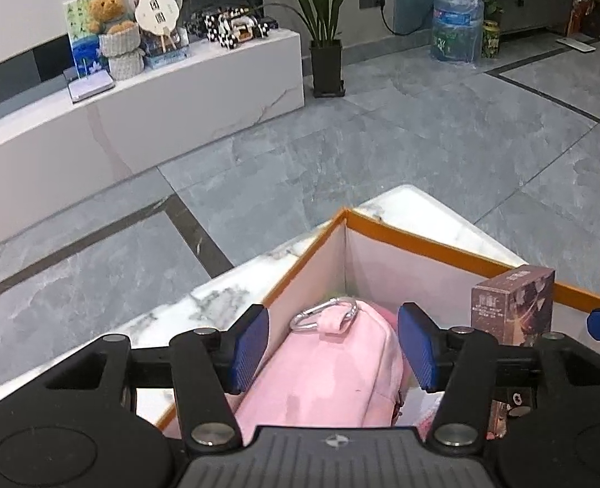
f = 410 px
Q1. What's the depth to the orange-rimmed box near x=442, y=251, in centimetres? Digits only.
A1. 25.5

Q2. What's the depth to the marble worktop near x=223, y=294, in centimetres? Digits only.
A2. 38.2

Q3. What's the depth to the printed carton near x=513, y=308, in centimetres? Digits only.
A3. 18.1

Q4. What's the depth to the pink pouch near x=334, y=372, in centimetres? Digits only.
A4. 22.5

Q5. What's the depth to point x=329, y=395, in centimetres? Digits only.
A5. 21.5

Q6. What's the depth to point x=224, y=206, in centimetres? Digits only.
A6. 114.5

